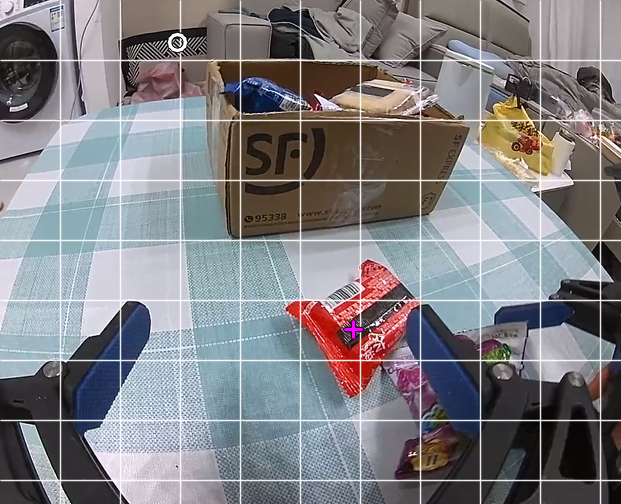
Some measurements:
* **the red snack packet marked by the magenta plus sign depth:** 7.9in
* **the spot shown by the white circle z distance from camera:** 71.1in
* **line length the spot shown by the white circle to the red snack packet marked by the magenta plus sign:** 100.1in
